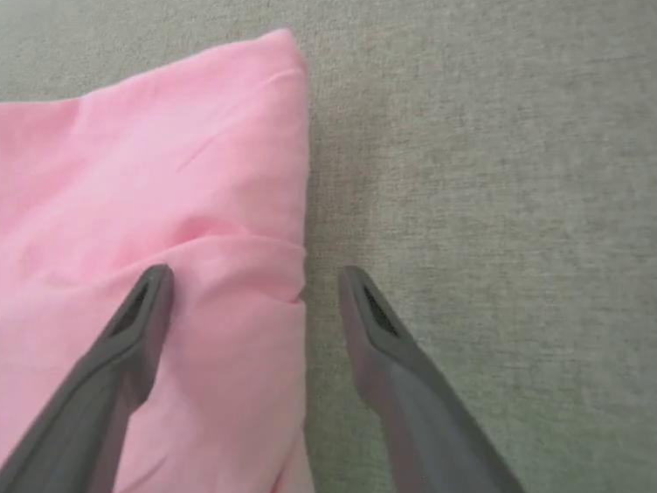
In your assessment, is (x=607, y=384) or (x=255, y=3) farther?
(x=255, y=3)

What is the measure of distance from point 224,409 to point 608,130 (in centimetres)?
13.0

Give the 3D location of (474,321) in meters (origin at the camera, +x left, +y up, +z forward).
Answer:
(-0.039, -0.020, 0.126)

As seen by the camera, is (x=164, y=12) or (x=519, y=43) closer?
(x=519, y=43)

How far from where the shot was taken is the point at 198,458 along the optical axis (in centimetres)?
9.9

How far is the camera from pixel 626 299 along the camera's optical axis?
11.9 cm

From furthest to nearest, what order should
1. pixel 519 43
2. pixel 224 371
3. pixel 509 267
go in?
pixel 519 43 > pixel 509 267 > pixel 224 371

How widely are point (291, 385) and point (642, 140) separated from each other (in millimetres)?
117

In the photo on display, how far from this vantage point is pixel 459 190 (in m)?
0.138

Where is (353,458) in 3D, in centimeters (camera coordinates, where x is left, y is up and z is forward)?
(-0.6, -5.9, 12.5)

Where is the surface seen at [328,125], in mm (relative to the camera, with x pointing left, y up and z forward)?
(0, 44, 158)

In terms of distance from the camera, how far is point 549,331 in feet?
0.398

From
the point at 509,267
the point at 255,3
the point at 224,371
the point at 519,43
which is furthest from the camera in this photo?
the point at 255,3

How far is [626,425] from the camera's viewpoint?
11.2cm

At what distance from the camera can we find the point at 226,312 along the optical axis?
0.102 metres

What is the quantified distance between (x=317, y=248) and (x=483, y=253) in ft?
0.159

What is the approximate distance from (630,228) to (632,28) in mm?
69

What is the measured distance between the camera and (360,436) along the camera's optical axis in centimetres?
12.6

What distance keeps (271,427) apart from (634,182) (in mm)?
115

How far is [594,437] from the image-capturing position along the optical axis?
113 mm

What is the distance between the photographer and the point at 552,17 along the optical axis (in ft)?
0.503

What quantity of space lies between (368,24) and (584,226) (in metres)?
0.110

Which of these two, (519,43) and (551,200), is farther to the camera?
(519,43)
